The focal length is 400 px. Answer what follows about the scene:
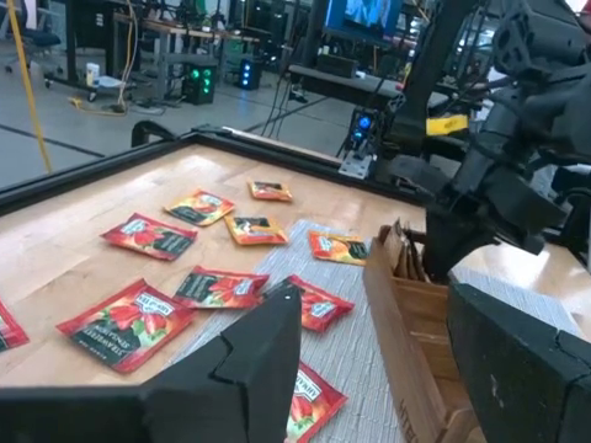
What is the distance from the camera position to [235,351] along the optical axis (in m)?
0.069

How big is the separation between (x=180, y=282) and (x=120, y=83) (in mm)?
3789

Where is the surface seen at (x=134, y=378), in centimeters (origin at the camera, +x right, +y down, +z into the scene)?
(-10.6, 10.5, 27.4)

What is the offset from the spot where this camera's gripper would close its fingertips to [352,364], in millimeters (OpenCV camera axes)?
(25, 95, 209)

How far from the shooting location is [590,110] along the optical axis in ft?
0.908

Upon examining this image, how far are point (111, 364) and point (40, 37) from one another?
4366 millimetres

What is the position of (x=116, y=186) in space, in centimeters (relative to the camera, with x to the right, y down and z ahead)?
(-22.8, -4.5, 53.4)

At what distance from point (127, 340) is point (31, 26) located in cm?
445.7

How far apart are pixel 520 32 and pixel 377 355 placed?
30.7cm

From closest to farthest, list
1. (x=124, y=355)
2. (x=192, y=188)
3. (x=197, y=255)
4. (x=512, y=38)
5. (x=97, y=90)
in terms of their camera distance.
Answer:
1. (x=124, y=355)
2. (x=512, y=38)
3. (x=197, y=255)
4. (x=192, y=188)
5. (x=97, y=90)

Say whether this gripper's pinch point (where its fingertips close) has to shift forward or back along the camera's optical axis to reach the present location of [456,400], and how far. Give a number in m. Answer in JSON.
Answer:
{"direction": "forward", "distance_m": 0.185}

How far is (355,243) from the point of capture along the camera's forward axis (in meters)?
0.511

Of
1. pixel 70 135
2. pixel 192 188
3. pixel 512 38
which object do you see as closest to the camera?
pixel 512 38

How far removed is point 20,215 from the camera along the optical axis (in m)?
0.426

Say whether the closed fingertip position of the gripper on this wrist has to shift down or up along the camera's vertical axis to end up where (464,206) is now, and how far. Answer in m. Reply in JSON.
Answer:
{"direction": "up", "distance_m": 0.035}

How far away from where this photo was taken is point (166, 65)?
374.3 cm

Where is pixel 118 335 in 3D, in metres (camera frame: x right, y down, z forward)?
(-0.127, 0.083, 0.300)

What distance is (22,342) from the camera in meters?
0.284

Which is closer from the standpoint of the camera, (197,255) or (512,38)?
(512,38)

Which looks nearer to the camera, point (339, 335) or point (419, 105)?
point (339, 335)

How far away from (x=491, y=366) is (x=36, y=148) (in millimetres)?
2976

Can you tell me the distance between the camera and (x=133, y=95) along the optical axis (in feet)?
12.448

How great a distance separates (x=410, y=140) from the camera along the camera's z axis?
26.08 inches

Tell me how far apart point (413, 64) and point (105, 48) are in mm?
3864

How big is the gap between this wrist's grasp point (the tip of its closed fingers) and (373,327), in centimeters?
27.3

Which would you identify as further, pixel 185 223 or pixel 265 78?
pixel 265 78

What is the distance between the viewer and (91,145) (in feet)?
8.950
